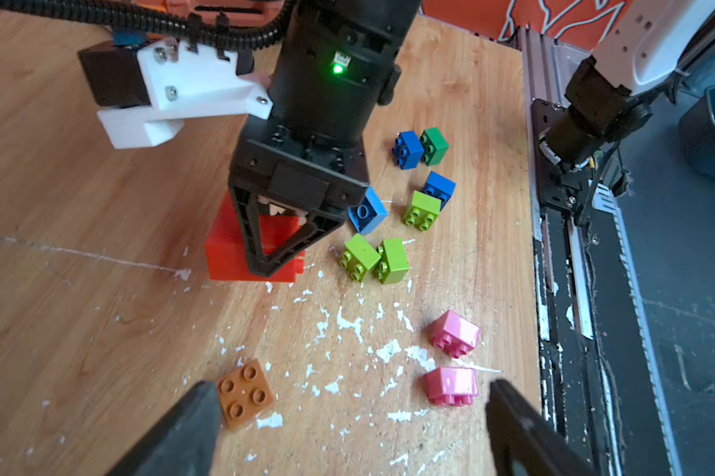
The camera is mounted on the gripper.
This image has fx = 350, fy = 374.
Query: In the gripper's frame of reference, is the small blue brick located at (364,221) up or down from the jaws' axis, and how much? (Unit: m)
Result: 0.10 m down
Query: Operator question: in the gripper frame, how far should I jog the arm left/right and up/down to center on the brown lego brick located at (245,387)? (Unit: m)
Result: 0.08 m to the left and 0.15 m down
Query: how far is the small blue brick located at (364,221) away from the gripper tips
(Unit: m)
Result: 0.28 m
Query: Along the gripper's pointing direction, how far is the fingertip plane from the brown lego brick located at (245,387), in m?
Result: 0.11 m
